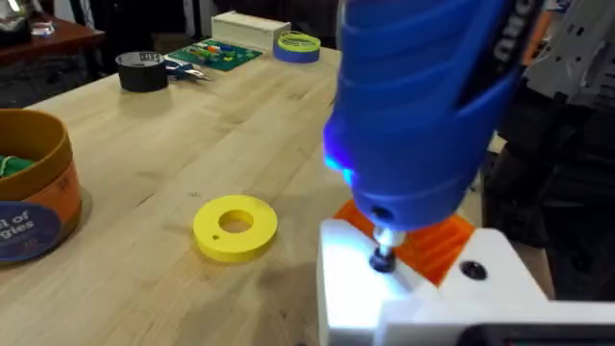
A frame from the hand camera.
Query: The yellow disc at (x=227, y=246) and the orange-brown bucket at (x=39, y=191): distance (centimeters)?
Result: 16.7 cm
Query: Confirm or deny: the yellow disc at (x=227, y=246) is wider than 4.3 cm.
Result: yes
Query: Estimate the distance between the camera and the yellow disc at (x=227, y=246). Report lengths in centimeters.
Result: 34.6 cm
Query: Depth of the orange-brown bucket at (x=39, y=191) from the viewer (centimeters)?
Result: 29.8 cm
